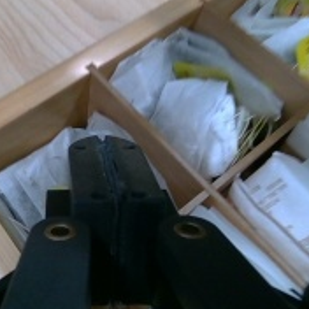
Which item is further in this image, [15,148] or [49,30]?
[49,30]

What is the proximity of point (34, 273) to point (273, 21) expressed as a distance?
19.4 centimetres

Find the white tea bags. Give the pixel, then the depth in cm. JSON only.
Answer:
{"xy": [32, 181], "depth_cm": 15.3}

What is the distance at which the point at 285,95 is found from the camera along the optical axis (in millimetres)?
186

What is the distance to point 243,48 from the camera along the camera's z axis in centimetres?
18.7

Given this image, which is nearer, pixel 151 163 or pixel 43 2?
pixel 151 163

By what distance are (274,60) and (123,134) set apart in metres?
0.075

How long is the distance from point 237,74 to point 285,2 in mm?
81

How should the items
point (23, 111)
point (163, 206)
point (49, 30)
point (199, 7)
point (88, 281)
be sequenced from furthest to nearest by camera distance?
1. point (49, 30)
2. point (199, 7)
3. point (23, 111)
4. point (163, 206)
5. point (88, 281)

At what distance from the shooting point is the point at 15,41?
0.249 meters

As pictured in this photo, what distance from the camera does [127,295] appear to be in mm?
83

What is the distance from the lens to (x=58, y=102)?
157 mm

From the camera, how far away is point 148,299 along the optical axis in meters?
0.084

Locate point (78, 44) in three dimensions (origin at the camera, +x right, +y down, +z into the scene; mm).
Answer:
(-53, -76, 258)

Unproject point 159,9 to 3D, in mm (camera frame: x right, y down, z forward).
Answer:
(2, -68, 181)

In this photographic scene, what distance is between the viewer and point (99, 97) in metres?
0.166

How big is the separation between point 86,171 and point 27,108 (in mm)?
65

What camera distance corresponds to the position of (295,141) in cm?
17.3
